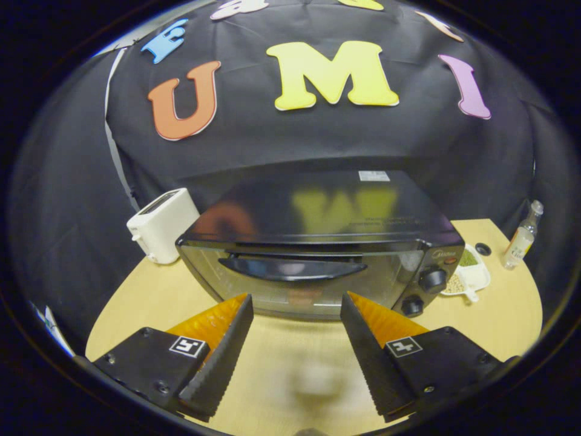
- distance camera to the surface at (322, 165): 22 in
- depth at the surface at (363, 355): 3 in
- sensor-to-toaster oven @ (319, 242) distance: 7 in
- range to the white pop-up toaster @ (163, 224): 17 in
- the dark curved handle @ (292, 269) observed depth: 7 in
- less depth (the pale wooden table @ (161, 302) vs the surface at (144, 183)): The pale wooden table @ (161, 302)
